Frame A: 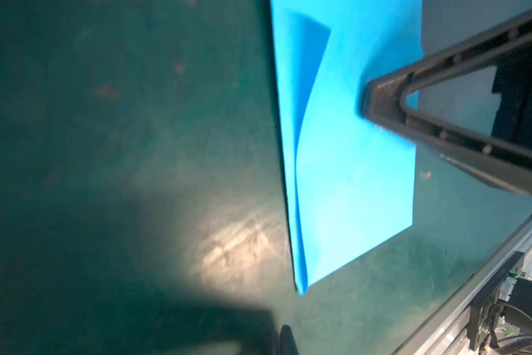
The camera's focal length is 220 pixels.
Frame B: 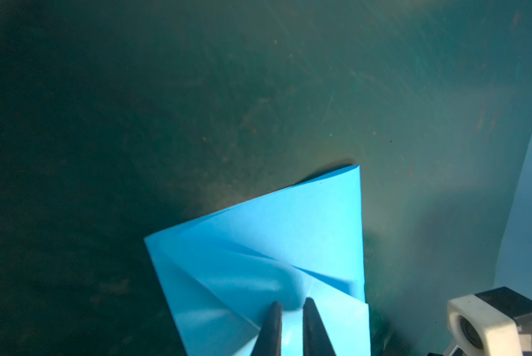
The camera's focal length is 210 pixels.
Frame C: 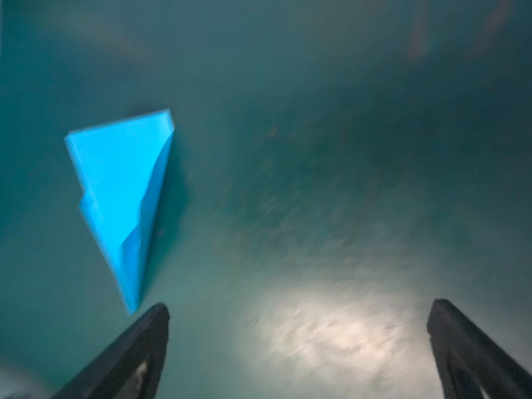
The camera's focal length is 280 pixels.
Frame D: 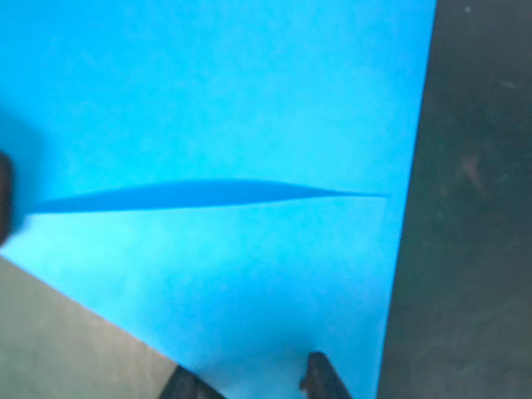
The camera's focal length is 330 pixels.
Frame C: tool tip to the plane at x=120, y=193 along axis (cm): 18
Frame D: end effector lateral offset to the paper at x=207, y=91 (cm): 1 left
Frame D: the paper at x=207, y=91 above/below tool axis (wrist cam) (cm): 7 up
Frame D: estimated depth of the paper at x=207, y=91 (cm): 8
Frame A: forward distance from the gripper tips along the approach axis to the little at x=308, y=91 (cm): 3
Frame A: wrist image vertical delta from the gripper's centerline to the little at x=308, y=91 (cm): 8 up
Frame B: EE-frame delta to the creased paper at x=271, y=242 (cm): 1 left, 3 up, 1 forward
